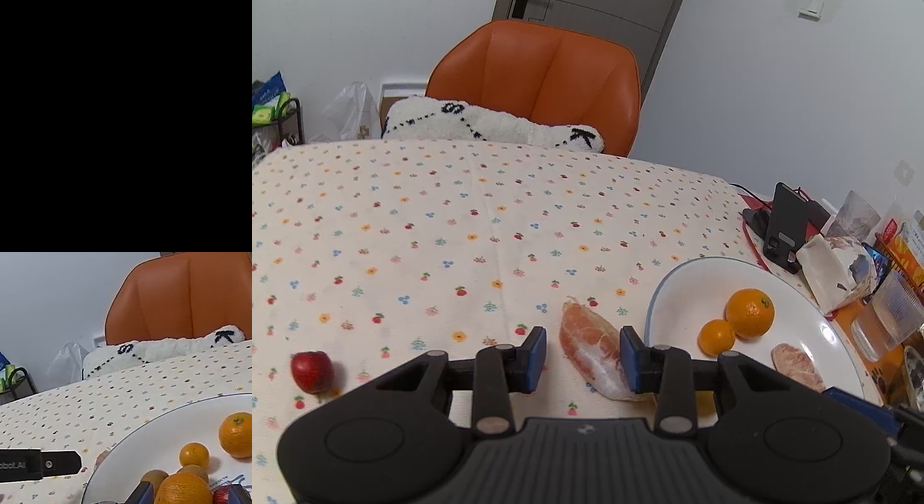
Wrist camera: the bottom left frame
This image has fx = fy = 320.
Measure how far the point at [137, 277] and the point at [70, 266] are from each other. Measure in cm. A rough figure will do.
~96 centimeters
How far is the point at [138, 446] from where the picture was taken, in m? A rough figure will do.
~0.28 meters
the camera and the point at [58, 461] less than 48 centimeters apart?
yep
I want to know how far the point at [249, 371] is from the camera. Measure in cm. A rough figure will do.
~40 centimeters
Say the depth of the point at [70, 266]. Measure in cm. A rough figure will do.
~174 centimeters
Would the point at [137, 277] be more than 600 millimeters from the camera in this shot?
yep
